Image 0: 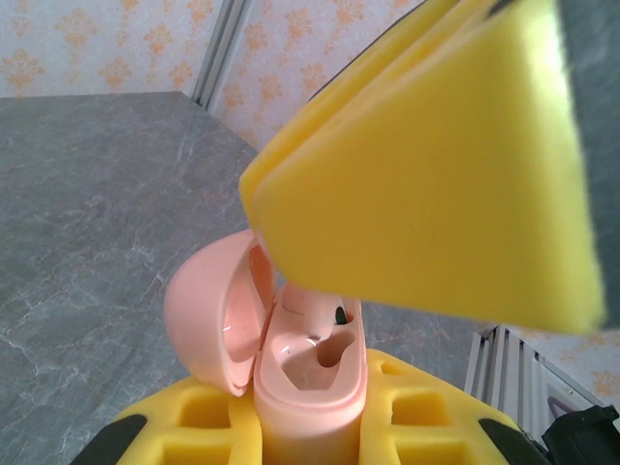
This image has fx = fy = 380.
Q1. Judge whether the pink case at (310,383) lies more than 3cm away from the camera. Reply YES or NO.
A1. YES

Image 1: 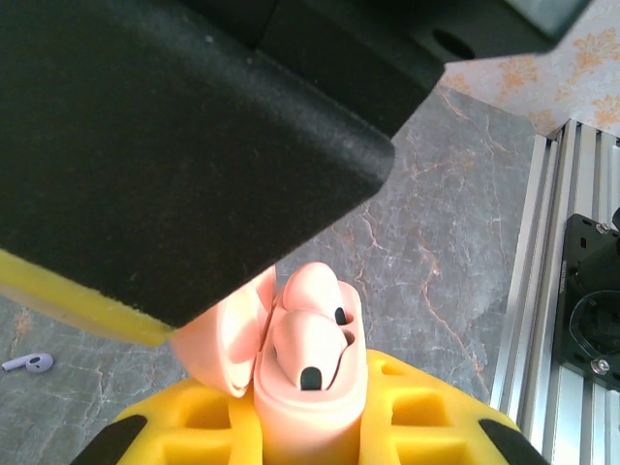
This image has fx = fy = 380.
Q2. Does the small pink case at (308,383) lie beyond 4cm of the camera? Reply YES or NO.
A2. YES

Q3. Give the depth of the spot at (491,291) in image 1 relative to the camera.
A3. It's roughly 37.6cm from the lens.

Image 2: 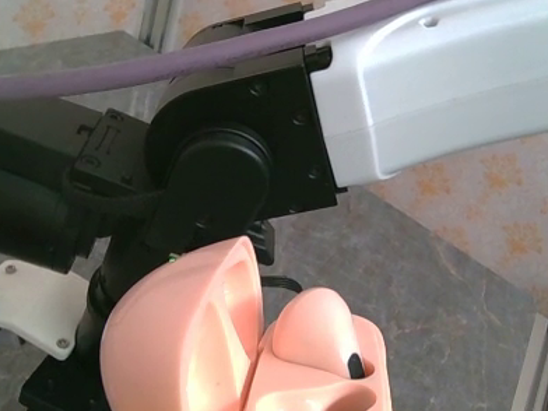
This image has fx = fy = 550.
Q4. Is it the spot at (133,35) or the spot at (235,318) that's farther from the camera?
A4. Looks like the spot at (133,35).

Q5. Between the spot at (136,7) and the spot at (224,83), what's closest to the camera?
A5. The spot at (224,83) is closer to the camera.

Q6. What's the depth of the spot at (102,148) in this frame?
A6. 22.7cm or so.

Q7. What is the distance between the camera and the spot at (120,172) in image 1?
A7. Looks like 4.1cm.

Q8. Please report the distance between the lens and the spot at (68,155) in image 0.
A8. Roughly 47.5cm.

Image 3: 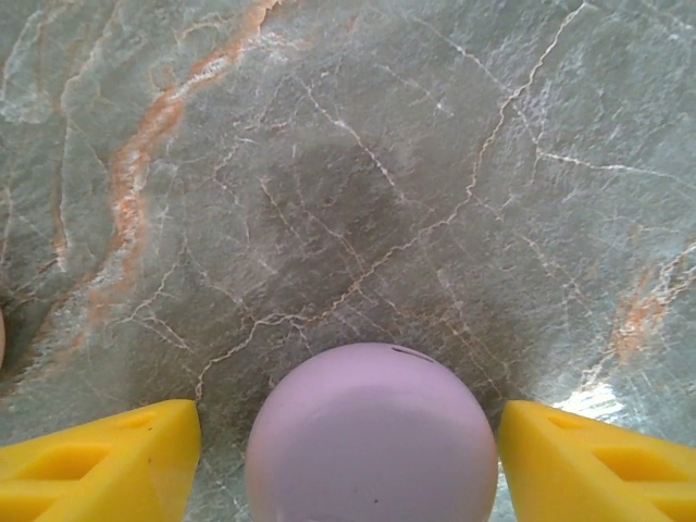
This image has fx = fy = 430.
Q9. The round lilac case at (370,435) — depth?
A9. About 7.4cm from the camera.

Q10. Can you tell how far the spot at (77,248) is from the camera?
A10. I'd say 8.9cm.

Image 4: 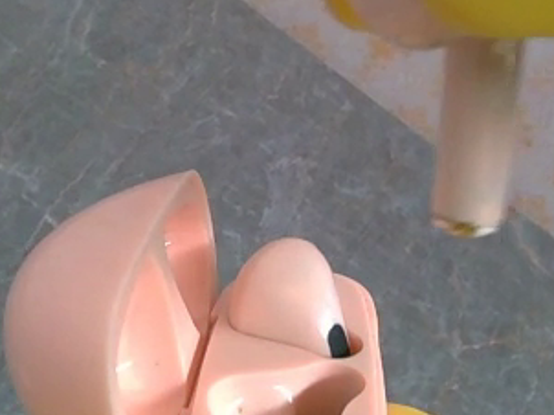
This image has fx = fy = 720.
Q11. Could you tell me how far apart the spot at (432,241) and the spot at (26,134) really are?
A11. Straight line: 30.2cm.

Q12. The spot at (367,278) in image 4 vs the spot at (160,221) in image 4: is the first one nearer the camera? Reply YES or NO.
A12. NO

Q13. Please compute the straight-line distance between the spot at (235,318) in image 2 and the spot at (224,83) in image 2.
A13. 11.3cm

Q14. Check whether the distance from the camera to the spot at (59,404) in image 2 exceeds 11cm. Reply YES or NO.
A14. YES

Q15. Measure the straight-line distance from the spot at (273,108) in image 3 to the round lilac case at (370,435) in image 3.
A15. Roughly 6.5cm in a straight line.

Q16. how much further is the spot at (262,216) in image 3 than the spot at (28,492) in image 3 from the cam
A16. 3.2cm farther.

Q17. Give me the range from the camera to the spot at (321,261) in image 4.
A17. Estimated at 8.8cm.

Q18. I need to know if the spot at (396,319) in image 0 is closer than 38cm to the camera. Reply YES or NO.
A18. NO

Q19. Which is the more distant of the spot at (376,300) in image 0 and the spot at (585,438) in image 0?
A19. The spot at (585,438) in image 0, I'd say.

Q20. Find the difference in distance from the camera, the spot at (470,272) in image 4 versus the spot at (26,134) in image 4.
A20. Approximately 10.6cm.

